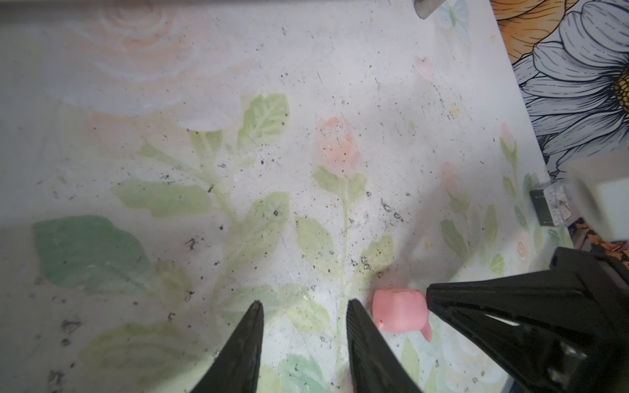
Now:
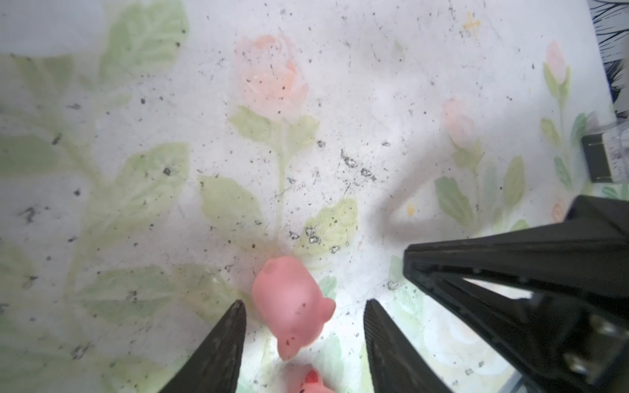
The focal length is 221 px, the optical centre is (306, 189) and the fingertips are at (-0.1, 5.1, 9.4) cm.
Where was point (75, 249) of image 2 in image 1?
[218, 270]
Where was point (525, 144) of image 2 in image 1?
[495, 196]
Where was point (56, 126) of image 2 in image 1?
[211, 179]
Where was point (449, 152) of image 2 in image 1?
[448, 201]
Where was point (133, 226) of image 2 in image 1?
[254, 254]
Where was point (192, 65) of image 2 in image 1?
[291, 138]
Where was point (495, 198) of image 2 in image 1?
[480, 237]
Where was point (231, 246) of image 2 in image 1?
[315, 271]
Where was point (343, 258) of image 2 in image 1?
[386, 282]
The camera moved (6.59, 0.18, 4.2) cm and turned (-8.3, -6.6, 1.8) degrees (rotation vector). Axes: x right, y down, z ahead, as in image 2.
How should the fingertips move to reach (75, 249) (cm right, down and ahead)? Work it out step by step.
In image 1: (218, 270)
Lens distortion: small
Without the rotation = (218, 270) rotated by (8.3, 6.6, -1.8) degrees = (251, 235)
Disparity in x = 251 - 75 = 176 px
Pixels from centre = 251 - 306 = -55 px
Depth = (focal length * move right - pixels from centre * move ahead) / disparity = (221 * 6.59 - (-55) * 4.2) / 176 = (1456.39 - (-231)) / 176 = 1687.39 / 176 = 9.6 cm
Right of the camera = (x - centre x) * depth / focal length = (75 - 306) * 9.6 / 221 = -10.0 cm
Down from the camera = (y - centre y) * depth / focal length = (249 - 189) * 9.6 / 221 = 2.6 cm
Offset = (right, down, depth) - fingertips = (-10.0, 2.6, 9.6) - (-0.1, 5.1, 9.4) = (-9.9, -2.5, 0.2) cm
Between the fingers? no
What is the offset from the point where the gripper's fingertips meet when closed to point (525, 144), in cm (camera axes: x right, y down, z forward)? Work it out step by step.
In image 1: (495, 196)
Lens distortion: small
Without the rotation = (495, 196) rotated by (8.3, 6.6, -1.8) degrees = (546, 156)
Disparity in x = 546 - 525 = 21 px
Pixels from centre = 546 - 306 = 240 px
Depth = (focal length * move right - pixels from centre * move ahead) / disparity = (221 * 6.59 - 240 * 4.2) / 21 = (1456.39 - 1008) / 21 = 448.39 / 21 = 21.4 cm
Right of the camera: about 21.3 cm
Down from the camera: about -4.0 cm
Offset = (right, down, depth) - fingertips = (21.3, -4.0, 21.4) - (-0.1, 5.1, 9.4) = (21.4, -9.1, 12.0) cm
Between the fingers? no
